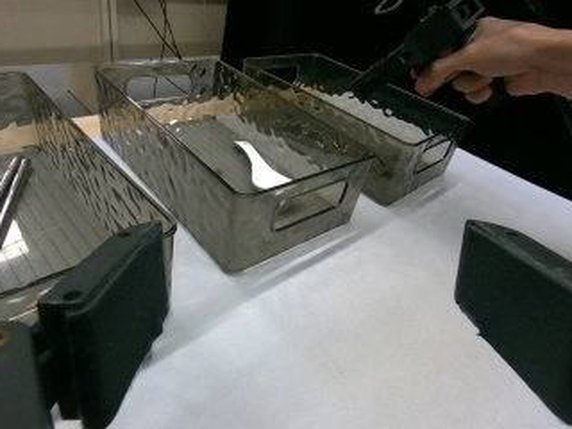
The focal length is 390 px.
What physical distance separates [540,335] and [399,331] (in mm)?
229

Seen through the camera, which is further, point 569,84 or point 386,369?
point 569,84

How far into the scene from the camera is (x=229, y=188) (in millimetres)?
260

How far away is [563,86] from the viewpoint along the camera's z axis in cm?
32.8

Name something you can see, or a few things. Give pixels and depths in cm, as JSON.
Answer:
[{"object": "white spoon", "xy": [256, 165], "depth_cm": 41.0}]

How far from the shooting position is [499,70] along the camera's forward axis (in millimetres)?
341

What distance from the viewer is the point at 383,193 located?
0.417m

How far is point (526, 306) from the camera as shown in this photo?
0.242 ft

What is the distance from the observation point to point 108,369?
7.1cm

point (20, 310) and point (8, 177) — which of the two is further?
point (8, 177)

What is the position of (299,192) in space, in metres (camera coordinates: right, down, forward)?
(0.010, -0.017, 0.291)

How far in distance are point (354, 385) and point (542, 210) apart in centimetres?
38.7

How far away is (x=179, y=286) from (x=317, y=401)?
4.88 inches

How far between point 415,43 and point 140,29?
4.210ft

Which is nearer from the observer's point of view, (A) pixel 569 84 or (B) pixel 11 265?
(B) pixel 11 265

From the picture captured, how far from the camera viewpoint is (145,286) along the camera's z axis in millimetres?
86

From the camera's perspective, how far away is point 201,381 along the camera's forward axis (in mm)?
229

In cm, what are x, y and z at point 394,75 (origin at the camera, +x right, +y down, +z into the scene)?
(10.9, -13.9, 39.0)
